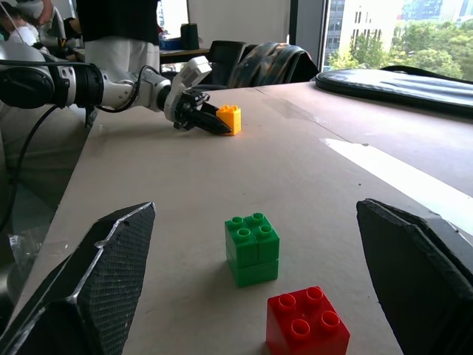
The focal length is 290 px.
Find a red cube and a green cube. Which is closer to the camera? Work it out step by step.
Red cube: pixel (304, 325), depth ~ 13.9 cm
Green cube: pixel (264, 271), depth ~ 20.8 cm
Compare the depths: 13.9 < 20.8
Closer: red cube
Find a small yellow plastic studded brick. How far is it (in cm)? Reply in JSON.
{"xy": [229, 114], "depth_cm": 46.5}
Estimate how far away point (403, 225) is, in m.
0.07
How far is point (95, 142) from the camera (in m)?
0.47
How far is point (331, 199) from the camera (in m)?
0.30
